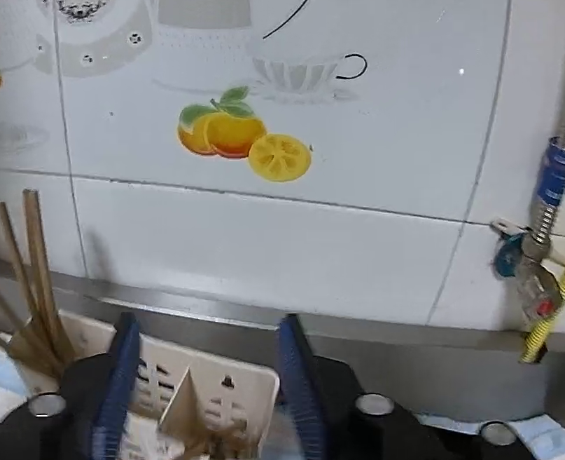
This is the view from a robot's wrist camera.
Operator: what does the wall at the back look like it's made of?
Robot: it looks like glossy white ceramic tile.
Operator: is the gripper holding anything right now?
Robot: nothing that i can see
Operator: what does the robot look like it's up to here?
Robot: it seems to be reaching toward a utensil caddy, maybe to put something in or take something out.
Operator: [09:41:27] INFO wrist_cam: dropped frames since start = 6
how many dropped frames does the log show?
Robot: the log shows 6 dropped frames since start.
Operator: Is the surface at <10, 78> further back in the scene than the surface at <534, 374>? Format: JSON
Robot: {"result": false}
